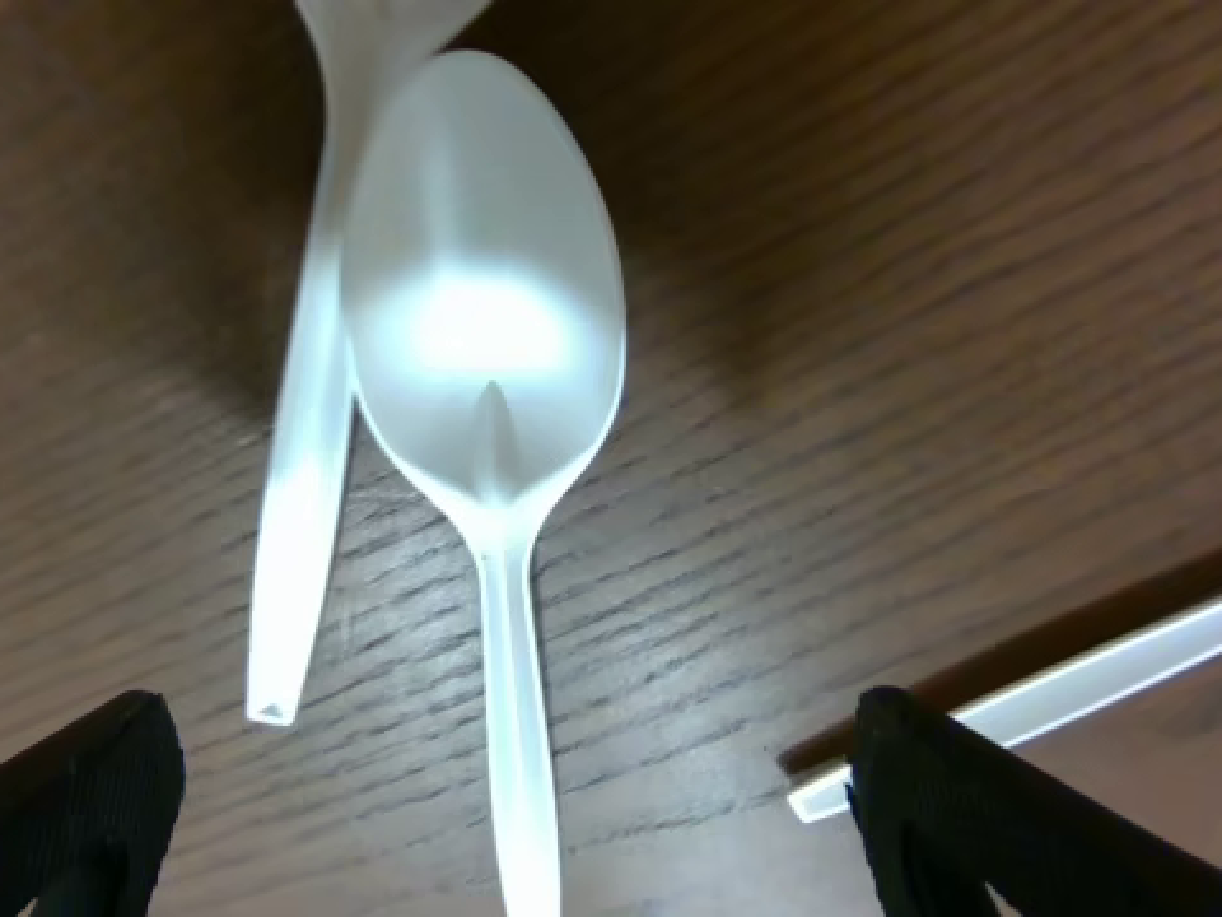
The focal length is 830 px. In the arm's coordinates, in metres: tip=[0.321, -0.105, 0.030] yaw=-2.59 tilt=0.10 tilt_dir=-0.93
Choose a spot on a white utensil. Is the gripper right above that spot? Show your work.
White utensil: at (380, 62)
Spot straight below the gripper: (501, 585)
Gap right in the image ≈ -0.017 m
Gap up in the image ≈ 0.077 m
Image right, in the arm's axes = (cos(yaw), sin(yaw)) = (cos(-2.59), sin(-2.59)) = (-0.852, -0.524)
Image up, in the arm's axes = (-sin(yaw), cos(yaw)) = (0.524, -0.852)
Move = gap right × image right + gap up × image up = -0.017 × (-0.852, -0.524) + 0.077 × (0.524, -0.852) = (0.055, -0.057) m
Target = tip + move = (0.321, -0.105) + (0.055, -0.057) = (0.376, -0.162) m
Length of the move = √(0.055² + (-0.057)²) = 0.079 m
Lined up (within 0.02 m)? 0.079 ≥ 0.02, so no
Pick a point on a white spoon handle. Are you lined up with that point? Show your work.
White spoon handle: at (515, 709)
Spot straight below the gripper: (501, 585)
Gap right in the image ≈ 0.003 m
Gap up in the image ≈ -0.026 m
Image right, in the arm's axes = (cos(yaw), sin(yaw)) = (cos(-2.59), sin(-2.59)) = (-0.852, -0.524)
Image up, in the arm's axes = (-sin(yaw), cos(yaw)) = (0.524, -0.852)
Move = gap right × image right + gap up × image up = 0.003 × (-0.852, -0.524) + (-0.026) × (0.524, -0.852) = (-0.016, 0.021) m
Target = tip + move = (0.321, -0.105) + (-0.016, 0.021) = (0.305, -0.084) m
Length of the move = √((-0.016)² + 0.021²) = 0.026 m
Lined up (within 0.02 m)? 0.026 ≥ 0.02, so no
